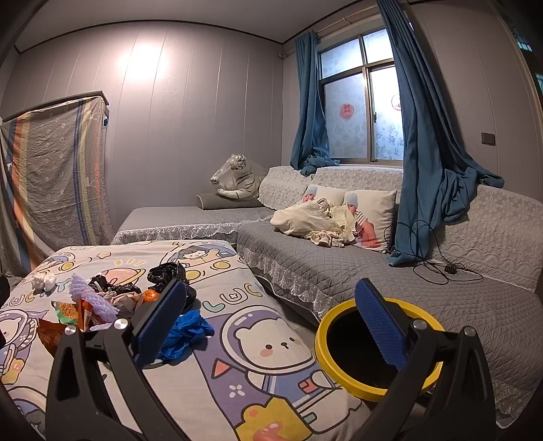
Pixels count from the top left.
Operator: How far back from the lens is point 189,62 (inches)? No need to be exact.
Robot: Depth: 74 in.
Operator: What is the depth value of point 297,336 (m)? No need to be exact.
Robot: The camera is 0.31 m from point 297,336.
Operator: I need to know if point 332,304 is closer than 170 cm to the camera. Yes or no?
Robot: Yes
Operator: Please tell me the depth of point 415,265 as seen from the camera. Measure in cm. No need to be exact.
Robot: Around 84 cm.
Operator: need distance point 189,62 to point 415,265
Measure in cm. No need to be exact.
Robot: That's roughly 295 cm.
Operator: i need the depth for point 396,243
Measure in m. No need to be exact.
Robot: Roughly 0.98 m.
